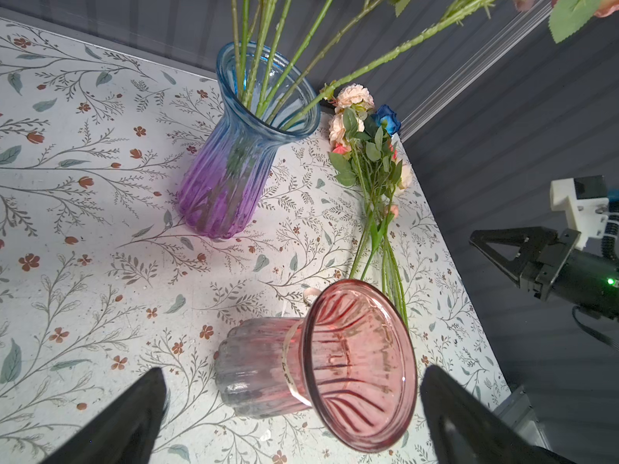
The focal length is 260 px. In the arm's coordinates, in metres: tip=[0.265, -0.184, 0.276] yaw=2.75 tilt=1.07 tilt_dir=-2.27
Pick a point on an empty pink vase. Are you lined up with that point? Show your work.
Empty pink vase: at (360, 362)
Where the gripper would land if it went straight down: (179, 390)
Gap right in the image ≈ 0.115 m
Gap up in the image ≈ 0.017 m
Image right, in the arm's axes = (cos(yaw), sin(yaw)) = (cos(2.75), sin(2.75)) = (-0.924, 0.382)
Image up, in the arm's axes = (-sin(yaw), cos(yaw)) = (-0.382, -0.924)
Move = gap right · image right + gap up · image up = 0.115 · (-0.924, 0.382) + 0.017 · (-0.382, -0.924) = (-0.113, 0.028) m
New position = tip + move = (0.265, -0.184) + (-0.113, 0.028) = (0.152, -0.156) m
Distance to move = √((-0.113)² + 0.028²) = 0.116 m
Lined up (within 0.02 m)? 0.116 ≥ 0.02, so no
